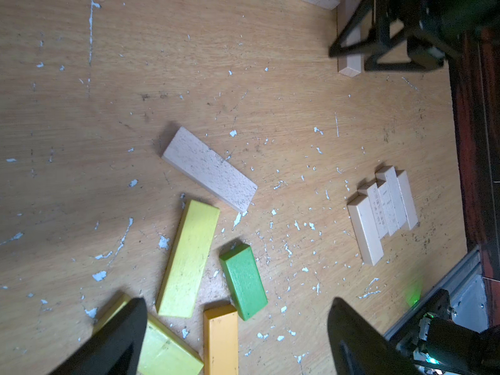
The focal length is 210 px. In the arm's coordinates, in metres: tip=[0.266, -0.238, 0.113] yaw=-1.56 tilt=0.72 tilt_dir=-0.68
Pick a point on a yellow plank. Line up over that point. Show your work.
Yellow plank: at (188, 258)
Going straight down, the gripper lands at: (179, 261)
Error right in the picture ≈ 0.008 m
Error up in the picture ≈ 0.002 m
Picture right, in the arm's axes = (cos(yaw), sin(yaw)) = (cos(-1.56), sin(-1.56)) = (0.011, -1.000)
Picture up, in the arm's axes = (-sin(yaw), cos(yaw)) = (1.000, 0.011)
Move = error right × picture right + error up × picture up = 0.008 × (0.011, -1.000) + 0.002 × (1.000, 0.011) = (0.002, -0.008) m
Target = tip + move = (0.266, -0.238) + (0.002, -0.008) = (0.268, -0.246) m
Distance to move = √(0.002² + (-0.008)²) = 0.008 m
Lined up before the move (within 0.02 m)? 0.008 < 0.02, so yes
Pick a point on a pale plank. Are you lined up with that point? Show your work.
Pale plank: at (209, 169)
Going straight down, the gripper lands at: (179, 261)
Error right in the picture ≈ 0.026 m
Error up in the picture ≈ 0.073 m
Picture right, in the arm's axes = (cos(yaw), sin(yaw)) = (cos(-1.56), sin(-1.56)) = (0.011, -1.000)
Picture up, in the arm's axes = (-sin(yaw), cos(yaw)) = (1.000, 0.011)
Move = error right × picture right + error up × picture up = 0.026 × (0.011, -1.000) + 0.073 × (1.000, 0.011) = (0.073, -0.025) m
Target = tip + move = (0.266, -0.238) + (0.073, -0.025) = (0.339, -0.263) m
Distance to move = √(0.073² + (-0.025)²) = 0.077 m
Lined up (within 0.02 m)? 0.077 ≥ 0.02, so no
